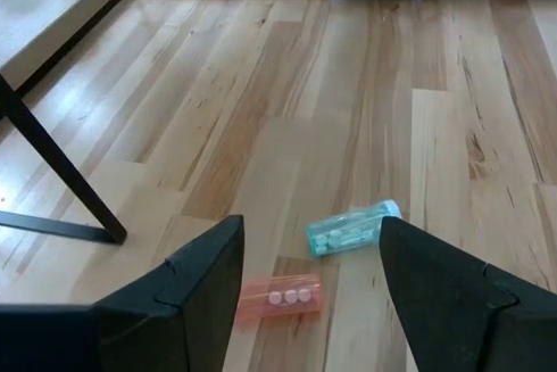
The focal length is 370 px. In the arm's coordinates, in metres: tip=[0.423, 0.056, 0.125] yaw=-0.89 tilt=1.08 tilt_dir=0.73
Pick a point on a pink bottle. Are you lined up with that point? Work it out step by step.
Pink bottle: pixel (281, 297)
Going straight down, the gripper lands at: (326, 360)
Error right in the image ≈ -0.025 m
Error up in the image ≈ 0.034 m
Image right, in the arm's axes = (cos(yaw), sin(yaw)) = (cos(-0.89), sin(-0.89)) = (0.629, -0.777)
Image up, in the arm's axes = (-sin(yaw), cos(yaw)) = (0.777, 0.629)
Move = error right * image right + error up * image up = -0.025 * (0.629, -0.777) + 0.034 * (0.777, 0.629) = (0.011, 0.041) m
Target = tip + move = (0.423, 0.056) + (0.011, 0.041) = (0.434, 0.097) m
Length of the move = sqrt(0.011^2 + 0.041^2) = 0.042 m
Lined up (within 0.02 m)? 0.042 >= 0.02, so no
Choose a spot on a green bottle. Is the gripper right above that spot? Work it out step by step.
Green bottle: pixel (351, 226)
Going straight down, the gripper lands at: (326, 360)
Error right in the image ≈ 0.023 m
Error up in the image ≈ 0.076 m
Image right, in the arm's axes = (cos(yaw), sin(yaw)) = (cos(-0.89), sin(-0.89)) = (0.629, -0.777)
Image up, in the arm's axes = (-sin(yaw), cos(yaw)) = (0.777, 0.629)
Move = error right * image right + error up * image up = 0.023 * (0.629, -0.777) + 0.076 * (0.777, 0.629) = (0.074, 0.030) m
Target = tip + move = (0.423, 0.056) + (0.074, 0.030) = (0.497, 0.086) m
Length of the move = sqrt(0.074^2 + 0.030^2) = 0.080 m
Lined up (within 0.02 m)? 0.080 >= 0.02, so no
